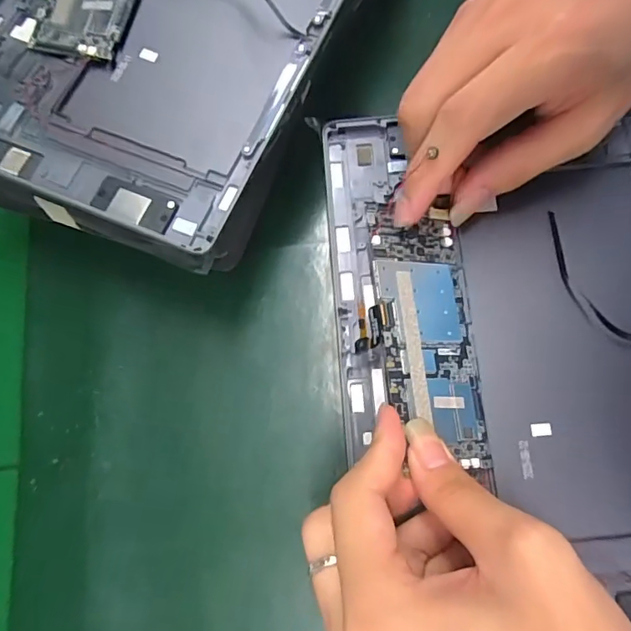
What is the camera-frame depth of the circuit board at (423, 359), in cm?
21.5
